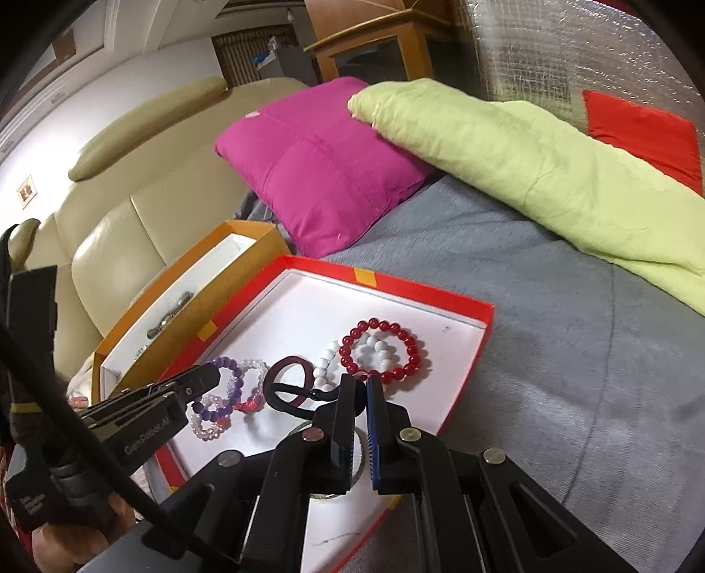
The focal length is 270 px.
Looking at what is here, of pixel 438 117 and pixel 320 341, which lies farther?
pixel 438 117

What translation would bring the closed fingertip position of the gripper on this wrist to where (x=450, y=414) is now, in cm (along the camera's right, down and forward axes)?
(5.7, 2.8, 2.5)

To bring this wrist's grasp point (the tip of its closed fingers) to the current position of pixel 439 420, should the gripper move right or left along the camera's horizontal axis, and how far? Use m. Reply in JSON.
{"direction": "right", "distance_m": 0.055}

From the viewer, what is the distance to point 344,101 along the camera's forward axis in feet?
1.264

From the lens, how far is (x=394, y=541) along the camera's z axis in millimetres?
121

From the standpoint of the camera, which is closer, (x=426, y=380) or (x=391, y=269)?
(x=426, y=380)

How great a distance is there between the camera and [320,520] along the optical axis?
5.45 inches

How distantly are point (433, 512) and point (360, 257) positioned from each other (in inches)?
11.35

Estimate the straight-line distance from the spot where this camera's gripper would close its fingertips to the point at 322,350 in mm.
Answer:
115

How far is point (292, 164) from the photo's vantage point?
1.159 feet

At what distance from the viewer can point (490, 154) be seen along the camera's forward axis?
256 millimetres

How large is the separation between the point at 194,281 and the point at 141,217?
0.214 meters

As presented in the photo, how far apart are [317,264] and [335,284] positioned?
0.031m

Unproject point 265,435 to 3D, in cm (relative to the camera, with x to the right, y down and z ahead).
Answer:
(-7.4, 10.0, 19.3)

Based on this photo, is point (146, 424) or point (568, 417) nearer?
point (146, 424)

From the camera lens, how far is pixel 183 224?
0.439 metres

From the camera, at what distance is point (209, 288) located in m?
0.288

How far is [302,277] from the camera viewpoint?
0.330 metres

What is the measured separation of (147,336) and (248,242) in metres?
0.237

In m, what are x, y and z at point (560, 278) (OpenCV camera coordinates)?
(0.217, -0.034, 0.228)

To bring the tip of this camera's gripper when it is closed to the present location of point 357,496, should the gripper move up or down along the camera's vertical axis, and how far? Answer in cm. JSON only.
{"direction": "down", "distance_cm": 8.4}

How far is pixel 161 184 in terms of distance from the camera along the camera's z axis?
0.419 meters

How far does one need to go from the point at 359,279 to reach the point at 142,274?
1.440 ft

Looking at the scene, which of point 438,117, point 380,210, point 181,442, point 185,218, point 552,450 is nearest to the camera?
point 552,450

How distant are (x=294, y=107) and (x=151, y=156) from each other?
370 mm

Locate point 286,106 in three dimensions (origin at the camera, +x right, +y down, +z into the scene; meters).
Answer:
(-0.135, -0.385, 0.394)

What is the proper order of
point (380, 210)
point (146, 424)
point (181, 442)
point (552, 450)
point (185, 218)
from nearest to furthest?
point (146, 424) → point (552, 450) → point (181, 442) → point (380, 210) → point (185, 218)
